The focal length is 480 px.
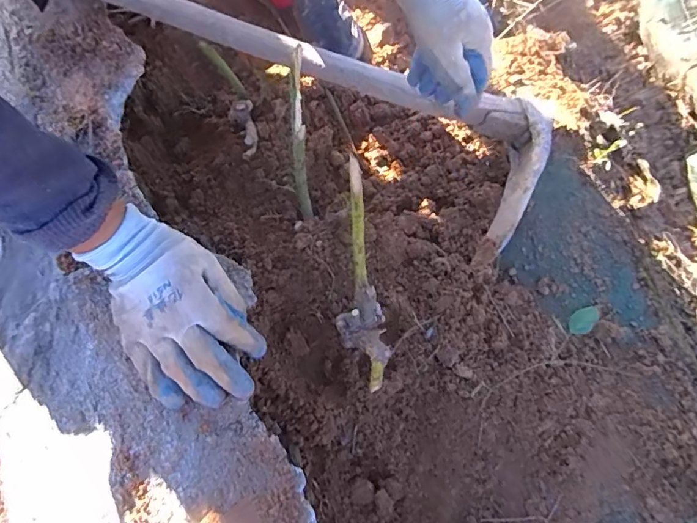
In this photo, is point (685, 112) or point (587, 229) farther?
point (685, 112)

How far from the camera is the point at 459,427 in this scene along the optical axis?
501 mm

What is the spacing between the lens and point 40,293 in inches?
18.59

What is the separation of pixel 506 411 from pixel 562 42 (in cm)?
50.5

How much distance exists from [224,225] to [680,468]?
0.54m

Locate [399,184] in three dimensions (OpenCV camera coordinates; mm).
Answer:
(59, -90, 553)

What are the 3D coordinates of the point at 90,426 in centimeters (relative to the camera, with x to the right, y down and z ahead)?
(-22.0, 14.1, 40.7)

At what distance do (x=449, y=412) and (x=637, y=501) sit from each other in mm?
205

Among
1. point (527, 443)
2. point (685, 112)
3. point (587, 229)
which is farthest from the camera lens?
point (685, 112)

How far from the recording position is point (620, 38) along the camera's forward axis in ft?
4.60

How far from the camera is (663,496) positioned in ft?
1.57

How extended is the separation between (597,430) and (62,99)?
63.7 cm

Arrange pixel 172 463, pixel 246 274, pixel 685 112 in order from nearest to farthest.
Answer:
pixel 172 463 → pixel 246 274 → pixel 685 112

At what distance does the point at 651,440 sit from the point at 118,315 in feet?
1.71

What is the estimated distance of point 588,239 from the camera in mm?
547

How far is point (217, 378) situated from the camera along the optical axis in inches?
14.67

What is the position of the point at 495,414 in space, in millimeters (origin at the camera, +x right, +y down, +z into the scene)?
(153, 160, 496)

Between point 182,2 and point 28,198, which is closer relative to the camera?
point 28,198

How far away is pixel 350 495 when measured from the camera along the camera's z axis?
0.48 meters

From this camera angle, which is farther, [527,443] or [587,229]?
[587,229]

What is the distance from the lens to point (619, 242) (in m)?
0.55

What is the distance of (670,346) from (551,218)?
0.19 m

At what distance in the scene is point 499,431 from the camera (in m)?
0.50
